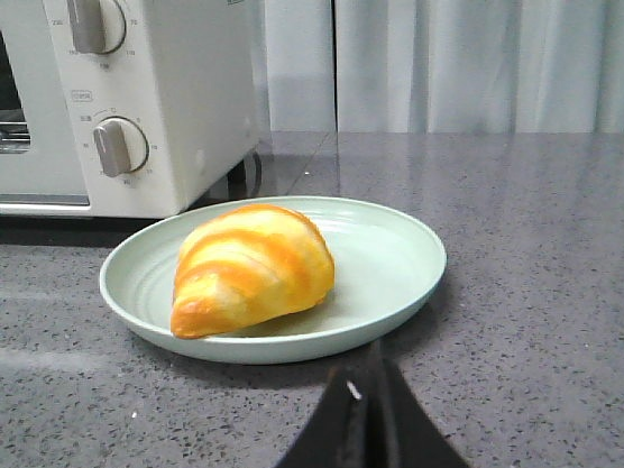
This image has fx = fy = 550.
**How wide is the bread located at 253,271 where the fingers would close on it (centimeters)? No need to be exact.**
8 cm

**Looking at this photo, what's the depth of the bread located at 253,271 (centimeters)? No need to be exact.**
26 cm

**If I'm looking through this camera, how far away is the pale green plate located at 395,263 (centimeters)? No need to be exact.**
36 cm

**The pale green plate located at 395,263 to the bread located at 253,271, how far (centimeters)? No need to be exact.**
13 cm

